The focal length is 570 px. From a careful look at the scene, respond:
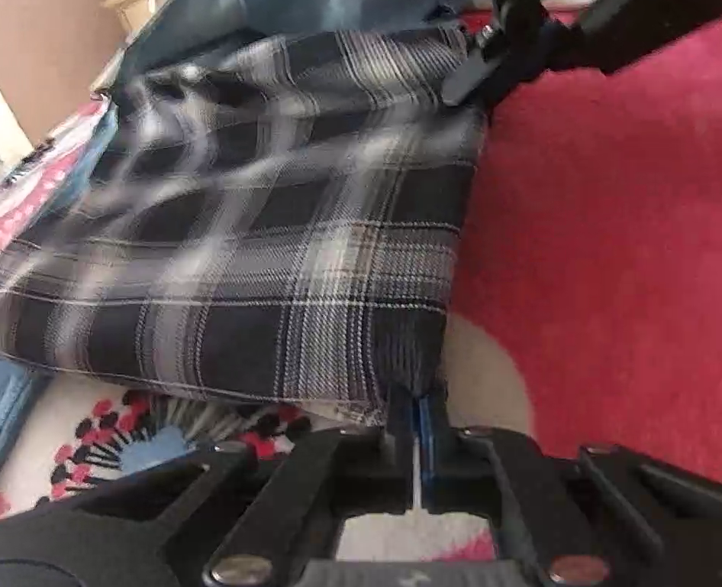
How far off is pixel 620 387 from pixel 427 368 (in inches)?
2.33

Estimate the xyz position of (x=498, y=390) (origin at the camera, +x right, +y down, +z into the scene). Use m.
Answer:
(0.043, 0.031, 0.172)

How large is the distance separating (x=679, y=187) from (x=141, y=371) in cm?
23.1

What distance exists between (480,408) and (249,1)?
1.342 feet

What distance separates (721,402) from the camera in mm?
139

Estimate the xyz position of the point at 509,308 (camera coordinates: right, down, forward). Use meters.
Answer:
(0.052, 0.005, 0.195)

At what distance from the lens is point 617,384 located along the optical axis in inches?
6.21

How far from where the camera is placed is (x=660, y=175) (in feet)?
0.713

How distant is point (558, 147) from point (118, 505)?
0.803 ft

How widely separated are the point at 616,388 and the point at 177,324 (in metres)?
0.153

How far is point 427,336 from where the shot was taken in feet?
0.552

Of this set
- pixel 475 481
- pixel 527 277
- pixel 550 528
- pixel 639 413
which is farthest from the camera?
pixel 527 277

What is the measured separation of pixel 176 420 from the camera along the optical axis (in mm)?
209

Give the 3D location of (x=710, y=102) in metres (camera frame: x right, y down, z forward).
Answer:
(0.182, -0.099, 0.243)

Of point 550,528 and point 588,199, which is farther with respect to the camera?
point 588,199

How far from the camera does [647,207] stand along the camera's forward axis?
8.11 inches

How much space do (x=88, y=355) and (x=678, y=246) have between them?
0.238 m

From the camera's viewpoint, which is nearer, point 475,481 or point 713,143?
point 475,481

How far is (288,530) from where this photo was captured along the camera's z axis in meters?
0.070

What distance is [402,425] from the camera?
118 millimetres

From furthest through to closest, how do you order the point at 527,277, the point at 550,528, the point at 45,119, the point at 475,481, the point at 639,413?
1. the point at 45,119
2. the point at 527,277
3. the point at 639,413
4. the point at 475,481
5. the point at 550,528

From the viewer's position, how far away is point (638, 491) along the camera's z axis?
0.075 metres
